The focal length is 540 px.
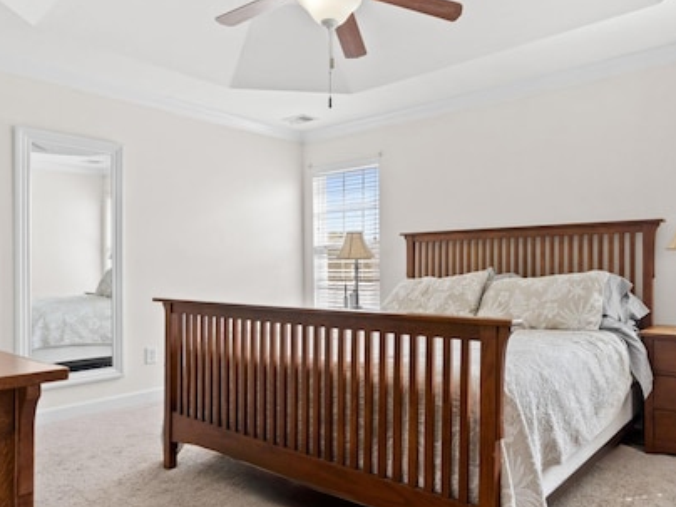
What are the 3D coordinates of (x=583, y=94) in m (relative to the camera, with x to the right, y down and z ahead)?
(1.77, -1.15, 3.75)

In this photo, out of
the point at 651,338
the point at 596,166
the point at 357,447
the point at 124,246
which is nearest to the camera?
the point at 357,447

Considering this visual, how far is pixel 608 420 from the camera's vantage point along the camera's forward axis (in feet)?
8.33

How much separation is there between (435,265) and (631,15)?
7.61 feet

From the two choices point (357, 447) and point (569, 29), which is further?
point (569, 29)

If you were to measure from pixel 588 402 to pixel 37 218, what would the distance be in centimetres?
379

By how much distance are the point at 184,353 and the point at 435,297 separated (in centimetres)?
174

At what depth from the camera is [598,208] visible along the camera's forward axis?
143 inches

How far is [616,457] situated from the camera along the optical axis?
285 centimetres

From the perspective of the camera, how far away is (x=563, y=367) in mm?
2236

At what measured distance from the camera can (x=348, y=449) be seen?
215 centimetres

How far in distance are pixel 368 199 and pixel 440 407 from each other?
3575mm

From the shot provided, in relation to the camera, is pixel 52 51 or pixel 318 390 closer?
pixel 318 390

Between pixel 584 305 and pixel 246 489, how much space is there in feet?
7.00

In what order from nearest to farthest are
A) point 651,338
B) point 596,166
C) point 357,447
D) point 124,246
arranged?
point 357,447, point 651,338, point 596,166, point 124,246

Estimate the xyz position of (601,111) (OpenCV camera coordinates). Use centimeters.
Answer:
(187, -101, 365)

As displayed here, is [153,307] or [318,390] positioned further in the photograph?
[153,307]

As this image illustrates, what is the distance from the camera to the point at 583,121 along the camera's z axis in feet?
12.3

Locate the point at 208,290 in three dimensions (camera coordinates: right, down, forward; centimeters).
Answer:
(-114, 34, 505)

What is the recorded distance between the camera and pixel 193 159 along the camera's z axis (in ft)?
16.2

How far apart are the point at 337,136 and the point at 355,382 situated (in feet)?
12.5

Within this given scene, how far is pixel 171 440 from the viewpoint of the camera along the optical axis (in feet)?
9.97

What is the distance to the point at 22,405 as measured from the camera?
1046 millimetres
